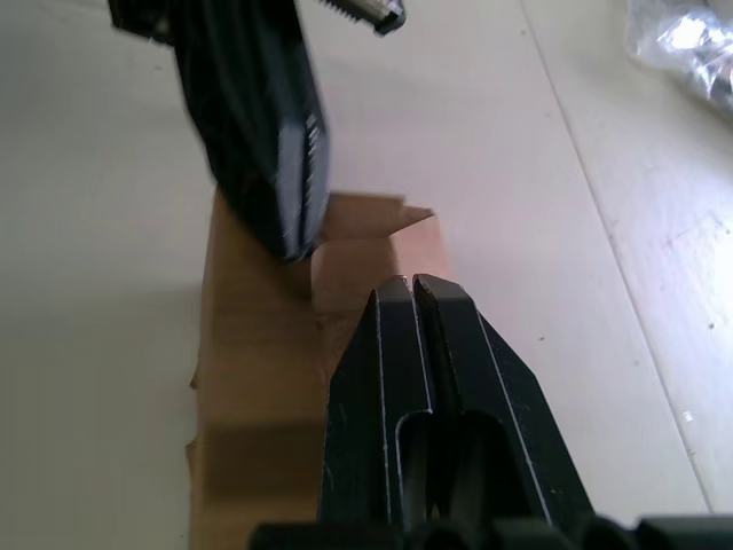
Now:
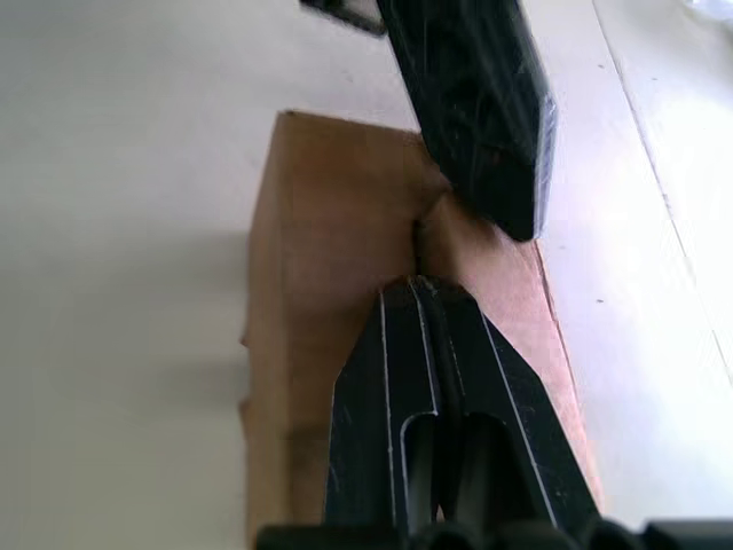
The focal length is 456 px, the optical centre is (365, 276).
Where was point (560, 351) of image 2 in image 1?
hidden
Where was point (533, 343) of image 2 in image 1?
hidden
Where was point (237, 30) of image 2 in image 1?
hidden
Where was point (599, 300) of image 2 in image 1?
[541, 337]
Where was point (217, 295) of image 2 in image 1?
[170, 343]
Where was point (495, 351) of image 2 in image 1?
on the gripper
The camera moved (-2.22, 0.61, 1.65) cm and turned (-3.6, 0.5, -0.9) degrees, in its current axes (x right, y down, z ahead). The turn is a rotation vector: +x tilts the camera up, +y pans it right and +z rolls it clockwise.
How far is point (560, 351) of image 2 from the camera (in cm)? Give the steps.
In image 1: hidden, so can't triangulate
Depth ≈ 10.4 cm
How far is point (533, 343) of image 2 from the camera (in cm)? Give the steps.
In image 1: hidden, so can't triangulate
Depth ≈ 10.1 cm
